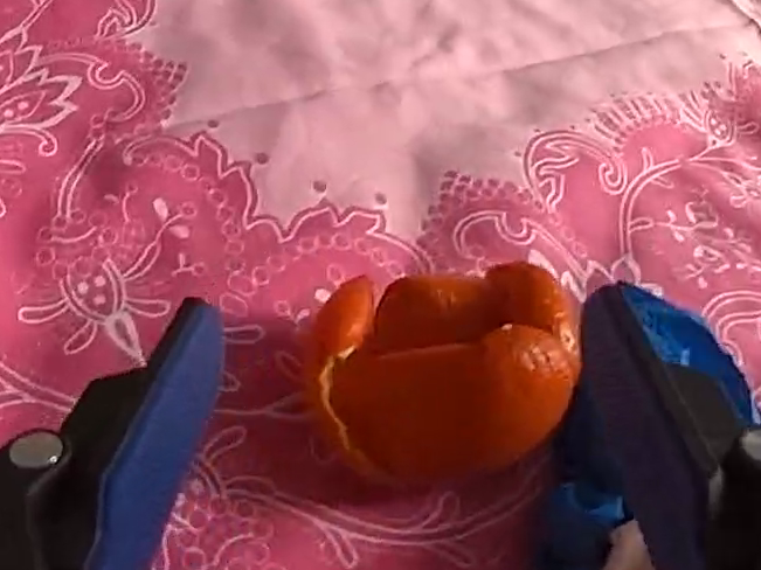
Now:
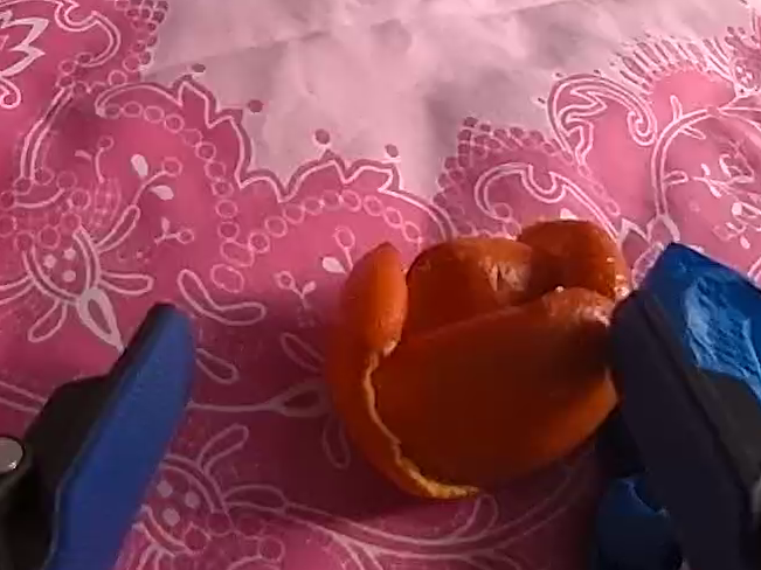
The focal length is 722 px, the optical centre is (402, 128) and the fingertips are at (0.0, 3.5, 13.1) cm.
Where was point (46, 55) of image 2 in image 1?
[79, 109]
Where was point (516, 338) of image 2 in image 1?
[467, 364]
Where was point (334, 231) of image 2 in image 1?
[327, 267]
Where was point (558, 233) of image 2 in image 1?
[510, 276]
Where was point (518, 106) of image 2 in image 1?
[496, 160]
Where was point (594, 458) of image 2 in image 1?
[548, 465]
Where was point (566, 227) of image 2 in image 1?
[519, 270]
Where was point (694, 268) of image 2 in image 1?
[638, 304]
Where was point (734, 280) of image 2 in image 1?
[681, 318]
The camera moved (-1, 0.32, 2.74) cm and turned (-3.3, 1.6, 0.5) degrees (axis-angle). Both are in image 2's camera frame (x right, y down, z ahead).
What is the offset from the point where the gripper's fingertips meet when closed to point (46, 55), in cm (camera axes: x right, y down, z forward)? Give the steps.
Match in image 1: (79, 109)
Lens distortion: too large to triangulate
Depth by eye ≈ 17.7 cm
Right of the camera ≈ -9.6 cm
Down from the camera ≈ -2.0 cm
Offset = (right, down, depth) - fingertips = (-9.6, -2.0, 17.7) - (0.0, 3.5, 13.1) = (-9.6, -5.5, 4.6) cm
Between the fingers? no
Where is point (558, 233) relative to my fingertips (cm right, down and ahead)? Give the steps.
Match in image 1: (510, 276)
Lens distortion: small
Corrected for the turn = (510, 276) rotated by (3.3, -1.6, -0.5) degrees = (490, 232)
Parallax in x = 490 - 558 = -68 px
Pixels from centre = 490 - 402 = 88 px
Depth = (focal length * move right - pixels from centre * move ahead) / parallax = (722 * (-1) - 88 * 2.74) / (-68) = (-722 - 241.12) / (-68) = -963.12 / (-68) = 14.2 cm
Right of the camera = (x - centre x) * depth / focal length = (558 - 402) * 14.2 / 722 = 3.1 cm
Down from the camera = (y - centre y) * depth / focal length = (233 - 128) * 14.2 / 722 = 2.1 cm
Offset = (right, down, depth) - fingertips = (3.1, 2.1, 14.2) - (0.0, 3.5, 13.1) = (3.1, -1.4, 1.1) cm
Between the fingers? maybe
